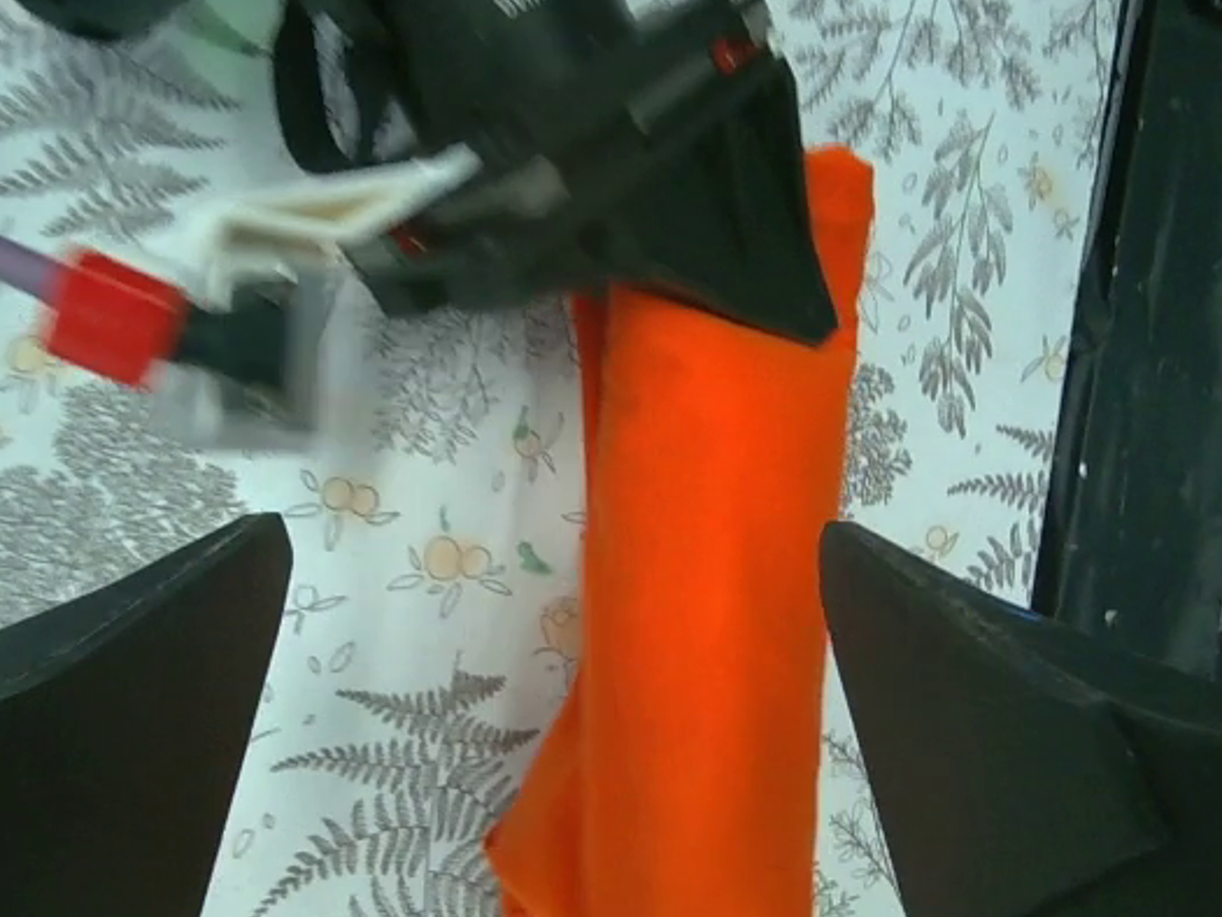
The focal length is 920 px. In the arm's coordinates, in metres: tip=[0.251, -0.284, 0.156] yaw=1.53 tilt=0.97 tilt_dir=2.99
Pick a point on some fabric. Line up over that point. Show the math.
Fabric: at (662, 815)
Spot straight below the gripper: (484, 525)
Gap right in the picture ≈ 0.037 m
Gap up in the picture ≈ -0.067 m
Picture right, in the arm's axes = (cos(yaw), sin(yaw)) = (cos(1.53), sin(1.53)) = (0.041, 0.999)
Picture up, in the arm's axes = (-sin(yaw), cos(yaw)) = (-0.999, 0.041)
Move = gap right × picture right + gap up × picture up = 0.037 × (0.041, 0.999) + (-0.067) × (-0.999, 0.041) = (0.068, 0.034) m
Goal = tip + move = (0.251, -0.284) + (0.068, 0.034) = (0.319, -0.250) m
Length of the move = √(0.068² + 0.034²) = 0.076 m
Already lined up (within 0.02 m)? 0.076 ≥ 0.02, so no
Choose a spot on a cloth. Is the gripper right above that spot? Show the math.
Cloth: at (1, 485)
Spot straight below the gripper: (484, 525)
Gap right in the picture ≈ -0.138 m
Gap up in the picture ≈ 0.010 m
Picture right, in the arm's axes = (cos(yaw), sin(yaw)) = (cos(1.53), sin(1.53)) = (0.041, 0.999)
Picture up, in the arm's axes = (-sin(yaw), cos(yaw)) = (-0.999, 0.041)
Move = gap right × picture right + gap up × picture up = -0.138 × (0.041, 0.999) + 0.010 × (-0.999, 0.041) = (-0.016, -0.137) m
Goal = tip + move = (0.251, -0.284) + (-0.016, -0.137) = (0.235, -0.421) m
Length of the move = √((-0.016)² + (-0.137)²) = 0.138 m
Lined up (within 0.02 m)? 0.138 ≥ 0.02, so no
